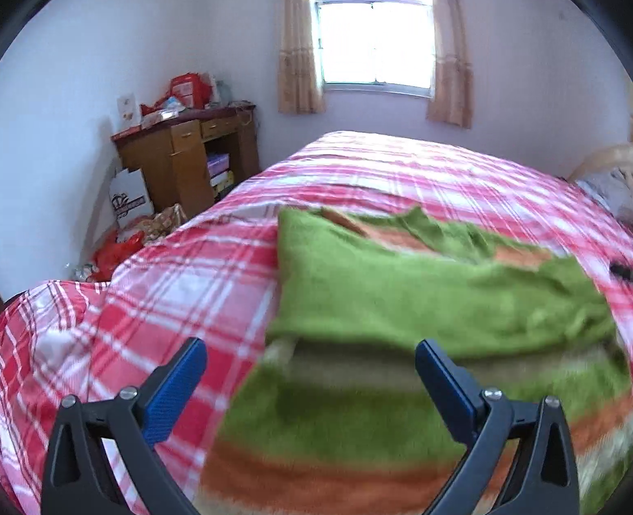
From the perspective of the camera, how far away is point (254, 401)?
11.9 cm

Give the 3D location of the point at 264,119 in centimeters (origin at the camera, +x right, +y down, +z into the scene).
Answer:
(-45.8, -125.8, 199.3)

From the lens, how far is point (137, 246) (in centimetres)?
113.6

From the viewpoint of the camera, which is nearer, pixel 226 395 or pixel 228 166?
pixel 226 395

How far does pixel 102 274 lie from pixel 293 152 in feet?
5.972

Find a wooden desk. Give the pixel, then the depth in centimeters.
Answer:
(186, 154), 127.9 centimeters

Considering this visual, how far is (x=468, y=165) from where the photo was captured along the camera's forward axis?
688mm

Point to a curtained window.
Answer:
[374,43]

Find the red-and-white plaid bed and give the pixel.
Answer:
(174, 285)

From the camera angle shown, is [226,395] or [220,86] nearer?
[226,395]

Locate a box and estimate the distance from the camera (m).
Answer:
(129, 199), 1.277 m

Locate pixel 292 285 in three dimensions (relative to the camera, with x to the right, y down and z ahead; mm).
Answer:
(-17, 20, 178)

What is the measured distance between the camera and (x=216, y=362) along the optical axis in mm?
152

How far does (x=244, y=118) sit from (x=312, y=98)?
0.581 m

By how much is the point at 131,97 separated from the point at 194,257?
165.5 cm

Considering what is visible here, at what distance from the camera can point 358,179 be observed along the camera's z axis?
0.462m

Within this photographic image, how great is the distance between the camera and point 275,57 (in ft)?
5.393

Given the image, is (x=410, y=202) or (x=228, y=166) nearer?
(x=410, y=202)

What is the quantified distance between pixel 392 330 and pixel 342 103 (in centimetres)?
213.4

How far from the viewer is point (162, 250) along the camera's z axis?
279mm

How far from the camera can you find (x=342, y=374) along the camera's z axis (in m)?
0.142
